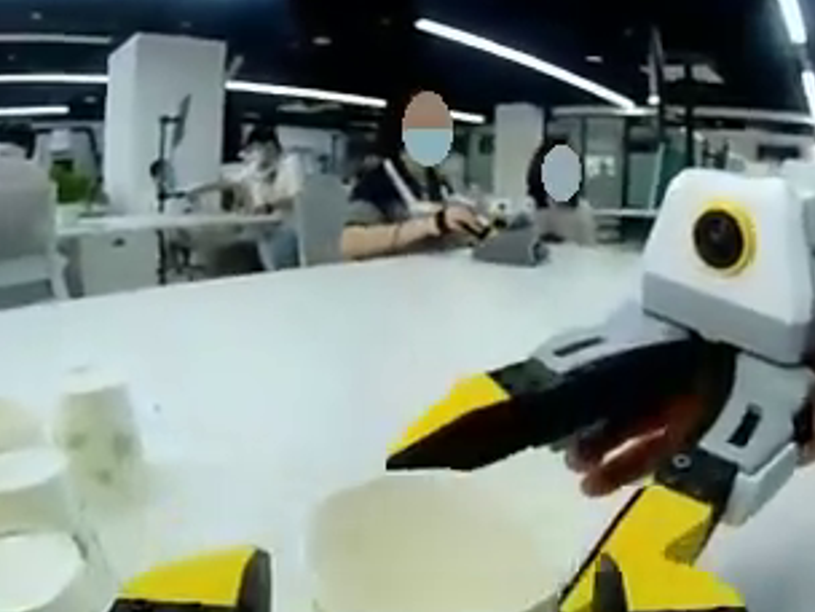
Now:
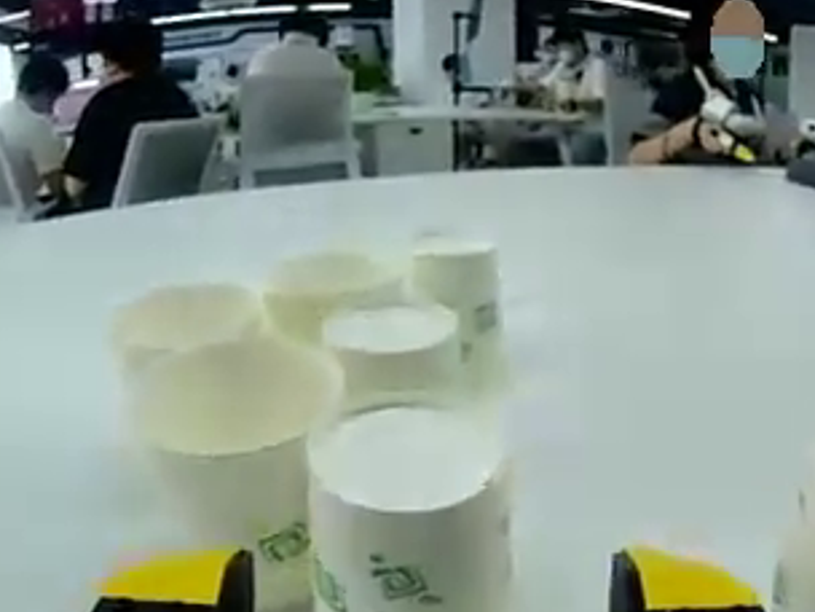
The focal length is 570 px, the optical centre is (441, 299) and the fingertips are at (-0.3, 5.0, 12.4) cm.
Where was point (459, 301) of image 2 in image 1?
[94, 434]
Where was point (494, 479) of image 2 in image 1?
[74, 586]
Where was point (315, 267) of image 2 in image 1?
out of view
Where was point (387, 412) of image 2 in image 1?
[6, 540]
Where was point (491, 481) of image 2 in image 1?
[70, 589]
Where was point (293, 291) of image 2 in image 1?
out of view
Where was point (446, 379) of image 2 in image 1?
[61, 508]
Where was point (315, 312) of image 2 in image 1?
out of view
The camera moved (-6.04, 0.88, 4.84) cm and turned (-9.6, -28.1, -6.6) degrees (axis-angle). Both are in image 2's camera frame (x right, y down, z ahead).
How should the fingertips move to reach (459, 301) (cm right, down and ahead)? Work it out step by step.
Same point in image 1: (94, 434)
Lens distortion: too large to triangulate
Estimated depth ≈ 30.9 cm
Right of the camera = (x - centre x) × depth / focal length = (459 - 441) × 30.9 / 570 = 1.0 cm
Down from the camera = (y - centre y) × depth / focal length = (301 - 299) × 30.9 / 570 = 0.1 cm
Offset = (right, down, depth) - fingertips = (1.0, 0.1, 30.9) - (-0.3, 5.0, 12.4) = (1.3, -4.9, 18.5) cm
If I closed now, would that point be between the fingertips? no
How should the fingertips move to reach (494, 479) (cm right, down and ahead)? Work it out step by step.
Same point in image 1: (74, 586)
Lens distortion: too large to triangulate
Estimated depth ≈ 13.6 cm
Right of the camera = (x - centre x) × depth / focal length = (494 - 441) × 13.6 / 570 = 1.3 cm
Down from the camera = (y - centre y) × depth / focal length = (479 - 299) × 13.6 / 570 = 4.3 cm
Offset = (right, down, depth) - fingertips = (1.3, 4.3, 13.6) - (-0.3, 5.0, 12.4) = (1.6, -0.7, 1.2) cm
If I closed now, would that point be between the fingertips? maybe
